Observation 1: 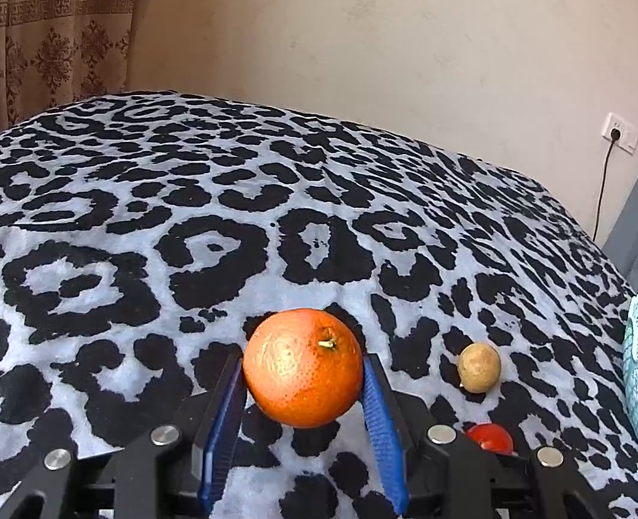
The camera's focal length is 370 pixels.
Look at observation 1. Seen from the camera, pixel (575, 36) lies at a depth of 0.735 meters.
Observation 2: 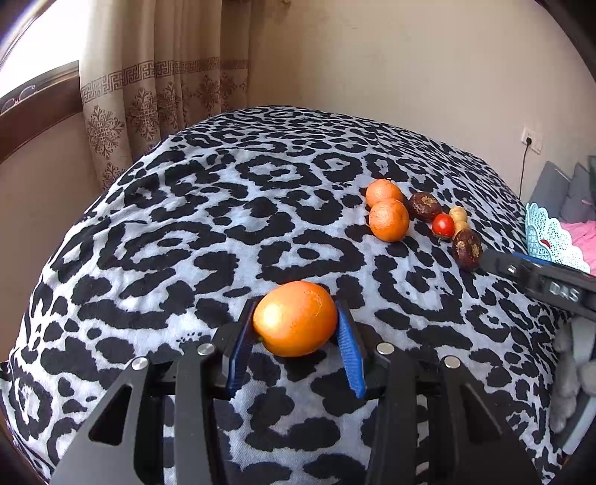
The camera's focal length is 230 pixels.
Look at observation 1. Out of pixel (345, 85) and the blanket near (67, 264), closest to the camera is the blanket near (67, 264).
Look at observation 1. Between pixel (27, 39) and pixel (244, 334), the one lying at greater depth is pixel (27, 39).
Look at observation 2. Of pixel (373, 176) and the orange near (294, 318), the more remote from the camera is pixel (373, 176).
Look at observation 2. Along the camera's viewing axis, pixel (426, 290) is 0.164 meters out.
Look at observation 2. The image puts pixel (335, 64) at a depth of 0.782 meters.
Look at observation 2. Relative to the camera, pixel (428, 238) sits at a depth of 0.212 meters.
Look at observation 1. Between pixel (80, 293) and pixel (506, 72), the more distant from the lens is pixel (506, 72).
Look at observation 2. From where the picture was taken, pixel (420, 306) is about 0.153 meters away.
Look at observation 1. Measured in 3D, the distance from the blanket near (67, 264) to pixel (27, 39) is 0.698 meters.
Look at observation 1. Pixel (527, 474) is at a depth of 0.063 meters.
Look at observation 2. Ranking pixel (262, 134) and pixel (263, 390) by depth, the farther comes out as pixel (262, 134).
